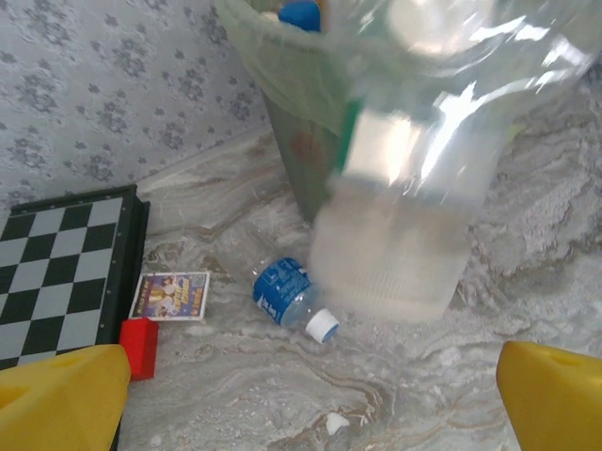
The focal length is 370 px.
Between the bin at pixel 281,66 and the surface at 559,322, the nearer to the camera turns out to be the bin at pixel 281,66.
The camera is separated from the surface at 24,303 by 42 centimeters.
Of the surface at 577,197 and the surface at 586,304, the one in front from the camera's view is the surface at 586,304.
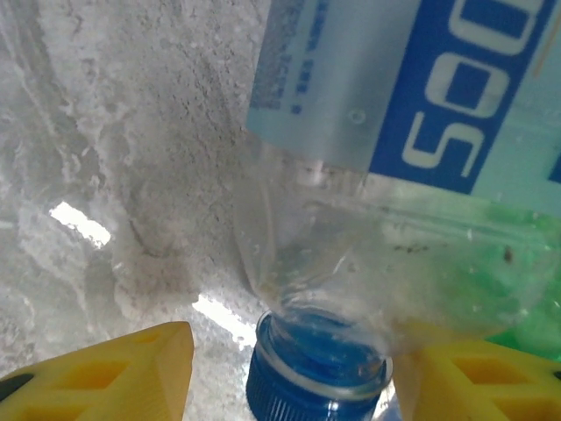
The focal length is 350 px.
Between the surface at 436,373 and the marbled worktop at pixel 131,132, the nearer to the camera turns out to be the surface at 436,373.
The camera is separated from the surface at 33,361 by 10 centimeters.
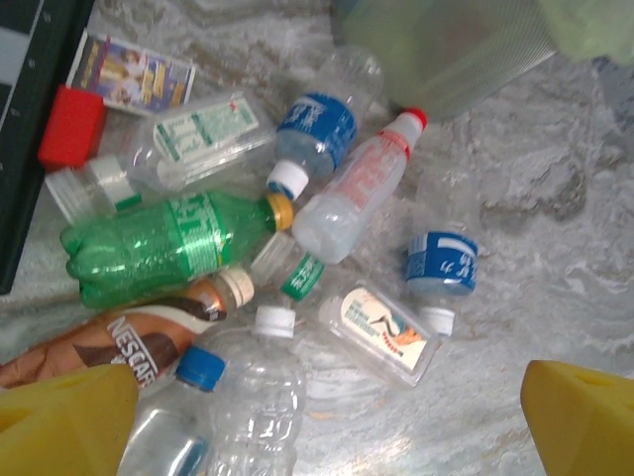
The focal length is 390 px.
Between the card at pixel 134,71 and the green bottle at pixel 158,243, the nearer to the camera turns out to be the green bottle.
The camera is separated from the brown bottle at pixel 129,342 by 24 centimeters.
